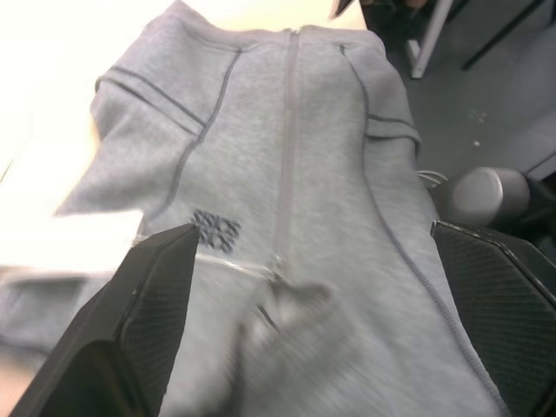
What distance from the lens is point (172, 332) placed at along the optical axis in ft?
0.258

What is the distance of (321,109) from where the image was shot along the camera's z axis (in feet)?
0.861

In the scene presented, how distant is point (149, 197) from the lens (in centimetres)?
22.6

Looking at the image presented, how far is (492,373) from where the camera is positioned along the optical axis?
0.076 m

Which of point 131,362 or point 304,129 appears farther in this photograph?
point 304,129

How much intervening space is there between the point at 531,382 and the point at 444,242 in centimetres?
4.1

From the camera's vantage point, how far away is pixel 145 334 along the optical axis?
0.065 meters

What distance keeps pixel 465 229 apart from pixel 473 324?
0.078ft

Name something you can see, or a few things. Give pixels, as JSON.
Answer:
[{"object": "zipper", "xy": [285, 148]}]

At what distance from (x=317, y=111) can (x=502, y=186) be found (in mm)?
223

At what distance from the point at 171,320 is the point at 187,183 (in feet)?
0.538

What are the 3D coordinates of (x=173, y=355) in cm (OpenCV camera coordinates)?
(-2.4, 3.4, 7.9)

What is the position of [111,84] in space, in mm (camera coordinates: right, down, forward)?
(-133, -100, 271)

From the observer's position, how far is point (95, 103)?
26.5cm

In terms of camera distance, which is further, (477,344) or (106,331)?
(477,344)

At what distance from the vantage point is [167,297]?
0.076 m

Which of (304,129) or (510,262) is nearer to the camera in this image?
(510,262)

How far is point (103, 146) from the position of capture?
0.249 meters
